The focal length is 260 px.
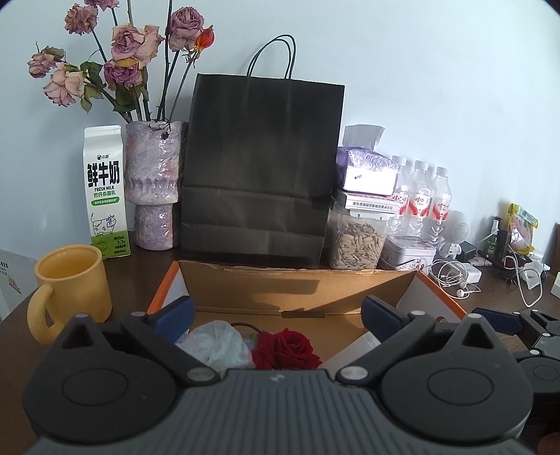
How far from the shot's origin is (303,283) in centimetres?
31.7

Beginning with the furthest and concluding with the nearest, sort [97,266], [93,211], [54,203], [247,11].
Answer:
[54,203] > [247,11] > [93,211] > [97,266]

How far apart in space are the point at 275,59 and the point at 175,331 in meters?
0.516

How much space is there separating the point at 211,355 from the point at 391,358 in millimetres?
129

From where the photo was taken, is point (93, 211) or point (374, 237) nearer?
point (93, 211)

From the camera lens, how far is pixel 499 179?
0.547 m

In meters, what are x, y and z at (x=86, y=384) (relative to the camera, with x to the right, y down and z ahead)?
(-0.048, 0.038, 0.044)

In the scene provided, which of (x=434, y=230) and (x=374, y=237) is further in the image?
(x=434, y=230)

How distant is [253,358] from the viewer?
175 mm

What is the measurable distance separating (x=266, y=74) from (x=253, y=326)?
45.3 centimetres

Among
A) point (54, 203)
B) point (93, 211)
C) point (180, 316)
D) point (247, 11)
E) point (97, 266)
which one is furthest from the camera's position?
point (54, 203)

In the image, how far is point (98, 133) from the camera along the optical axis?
34.2 cm

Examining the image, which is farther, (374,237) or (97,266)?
(374,237)

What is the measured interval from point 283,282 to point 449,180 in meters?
0.519

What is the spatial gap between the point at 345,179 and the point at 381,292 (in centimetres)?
18.3

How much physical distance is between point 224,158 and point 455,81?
589 millimetres

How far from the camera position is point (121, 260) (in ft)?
1.334

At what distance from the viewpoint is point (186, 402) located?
1.85 inches

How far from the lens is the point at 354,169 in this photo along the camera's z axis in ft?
1.301

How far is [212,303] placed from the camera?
316 mm

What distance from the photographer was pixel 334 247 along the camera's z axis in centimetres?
46.7

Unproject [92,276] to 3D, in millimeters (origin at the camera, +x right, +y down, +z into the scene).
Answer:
(-206, 47, 234)

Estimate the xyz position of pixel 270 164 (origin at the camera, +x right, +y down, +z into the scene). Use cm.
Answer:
(-1.3, -11.4, 42.1)
